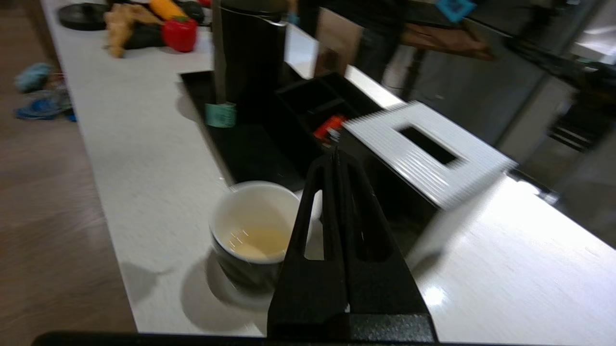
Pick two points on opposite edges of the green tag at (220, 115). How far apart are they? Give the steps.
Physical size ≈ 4.9 cm
Endpoints: (206, 115), (235, 115)
Apparent size = 235 - 206 = 29 px
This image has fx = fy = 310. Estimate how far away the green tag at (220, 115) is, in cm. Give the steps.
Distance from the camera = focal length * physical size / apparent size = 310 * 4.9 / 29 = 52.4 cm
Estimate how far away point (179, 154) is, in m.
0.47
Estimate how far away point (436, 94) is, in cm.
151.4
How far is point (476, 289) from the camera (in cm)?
36.4
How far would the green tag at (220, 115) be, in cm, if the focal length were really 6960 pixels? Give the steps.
Distance from the camera = focal length * physical size / apparent size = 6960 * 4.9 / 29 = 1176.0 cm
